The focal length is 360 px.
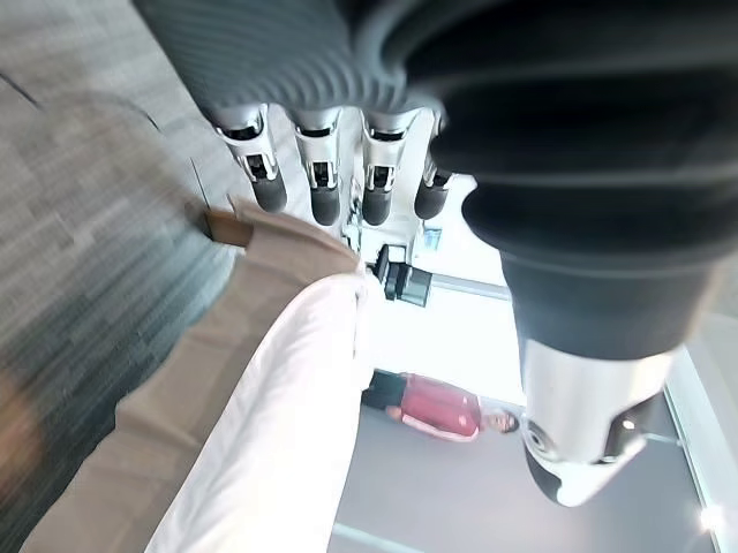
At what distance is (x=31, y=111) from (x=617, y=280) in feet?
3.115

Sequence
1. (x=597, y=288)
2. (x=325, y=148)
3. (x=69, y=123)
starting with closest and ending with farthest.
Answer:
(x=597, y=288) → (x=325, y=148) → (x=69, y=123)

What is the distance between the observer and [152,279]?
0.993m

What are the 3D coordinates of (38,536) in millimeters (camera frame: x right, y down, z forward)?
(-493, 352, 520)

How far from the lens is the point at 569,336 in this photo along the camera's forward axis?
95 mm

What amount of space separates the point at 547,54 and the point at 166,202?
3.696ft

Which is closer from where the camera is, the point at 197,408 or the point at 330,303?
the point at 197,408

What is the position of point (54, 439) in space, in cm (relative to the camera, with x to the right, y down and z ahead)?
(-72.7, 32.5, 81.8)

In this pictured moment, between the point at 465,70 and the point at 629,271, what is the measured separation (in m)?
0.050

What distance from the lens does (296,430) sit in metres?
0.659

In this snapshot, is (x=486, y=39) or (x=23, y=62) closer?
(x=486, y=39)

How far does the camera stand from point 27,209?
67.6 cm

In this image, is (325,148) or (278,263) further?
(278,263)

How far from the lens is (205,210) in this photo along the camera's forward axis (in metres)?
1.141

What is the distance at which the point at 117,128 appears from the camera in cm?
81.8

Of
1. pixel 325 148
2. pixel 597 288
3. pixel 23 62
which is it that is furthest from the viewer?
pixel 23 62

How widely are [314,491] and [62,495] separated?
39.1cm

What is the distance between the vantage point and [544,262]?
0.081m

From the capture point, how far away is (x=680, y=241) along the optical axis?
6.5 centimetres

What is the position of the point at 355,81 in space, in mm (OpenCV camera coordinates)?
(-4, -47, 78)

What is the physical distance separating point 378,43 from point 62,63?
949 mm

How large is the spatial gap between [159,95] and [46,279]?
518 millimetres

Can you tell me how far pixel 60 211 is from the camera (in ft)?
2.410
